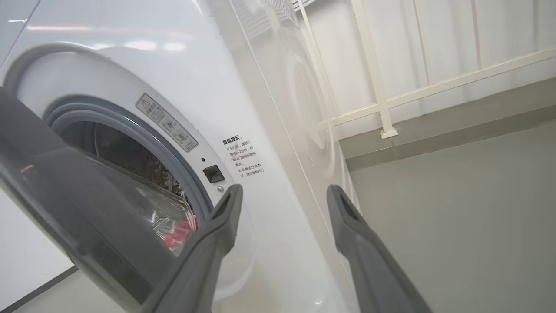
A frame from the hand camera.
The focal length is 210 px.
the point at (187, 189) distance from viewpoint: 0.289 m
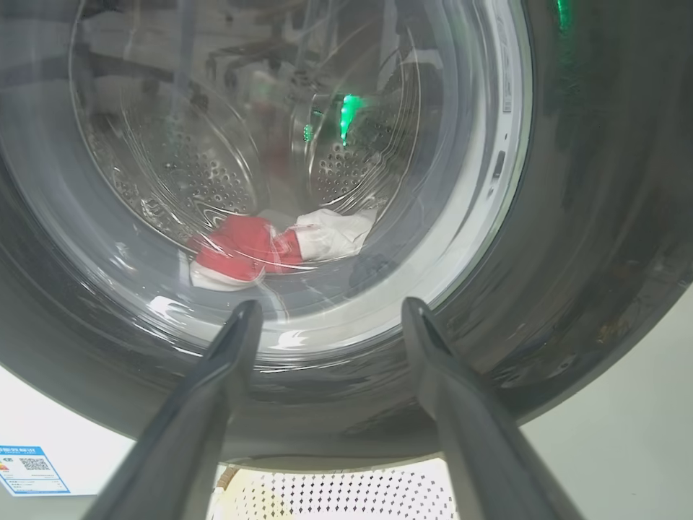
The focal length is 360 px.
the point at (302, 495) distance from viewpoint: 0.435 m
